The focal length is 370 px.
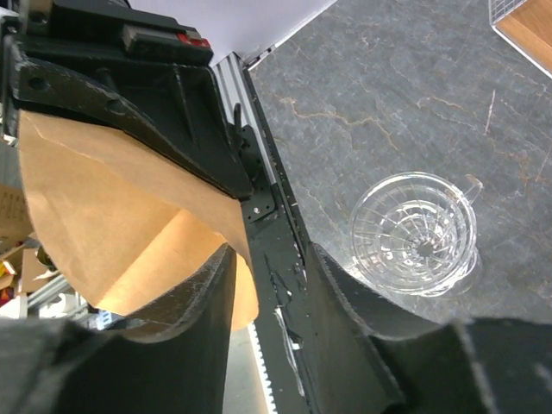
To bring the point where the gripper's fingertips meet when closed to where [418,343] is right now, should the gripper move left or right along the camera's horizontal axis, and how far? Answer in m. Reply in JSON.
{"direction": "right", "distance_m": 0.017}

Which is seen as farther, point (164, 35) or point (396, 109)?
point (396, 109)

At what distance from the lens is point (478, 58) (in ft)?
1.76

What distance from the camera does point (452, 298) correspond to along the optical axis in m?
0.47

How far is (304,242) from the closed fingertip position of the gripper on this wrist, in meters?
0.46

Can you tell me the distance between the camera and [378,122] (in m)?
0.60

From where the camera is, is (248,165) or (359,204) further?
(248,165)

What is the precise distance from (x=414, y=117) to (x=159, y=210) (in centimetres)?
49.9

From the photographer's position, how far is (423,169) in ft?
1.76

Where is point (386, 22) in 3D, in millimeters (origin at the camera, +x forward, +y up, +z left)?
(640, 319, -192)

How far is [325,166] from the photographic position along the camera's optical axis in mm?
625

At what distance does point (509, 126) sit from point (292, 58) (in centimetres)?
41.3

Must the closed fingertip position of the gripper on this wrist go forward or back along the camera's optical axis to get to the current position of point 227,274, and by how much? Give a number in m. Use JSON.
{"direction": "back", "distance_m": 0.032}

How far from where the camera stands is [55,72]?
0.16 metres

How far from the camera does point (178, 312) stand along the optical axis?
0.08 metres

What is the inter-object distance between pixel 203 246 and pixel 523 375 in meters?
0.14

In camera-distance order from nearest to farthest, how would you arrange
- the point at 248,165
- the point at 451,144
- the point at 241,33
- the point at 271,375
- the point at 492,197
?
the point at 492,197 → the point at 451,144 → the point at 271,375 → the point at 248,165 → the point at 241,33

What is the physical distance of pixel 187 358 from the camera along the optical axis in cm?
5.9

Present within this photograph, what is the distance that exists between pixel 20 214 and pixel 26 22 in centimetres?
315.1

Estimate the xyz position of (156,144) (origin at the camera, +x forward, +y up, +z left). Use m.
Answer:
(0.187, 0.032, 0.060)

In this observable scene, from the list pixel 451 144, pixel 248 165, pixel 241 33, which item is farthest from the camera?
pixel 241 33

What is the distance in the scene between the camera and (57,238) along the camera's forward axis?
0.16 m

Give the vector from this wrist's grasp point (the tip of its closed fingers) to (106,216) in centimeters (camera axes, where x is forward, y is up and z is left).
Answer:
(0.9, 1.4, 7.0)

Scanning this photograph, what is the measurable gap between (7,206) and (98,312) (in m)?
2.43

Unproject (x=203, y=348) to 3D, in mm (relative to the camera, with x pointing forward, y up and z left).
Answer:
(71, -27, 14)

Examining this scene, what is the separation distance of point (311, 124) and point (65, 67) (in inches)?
20.83
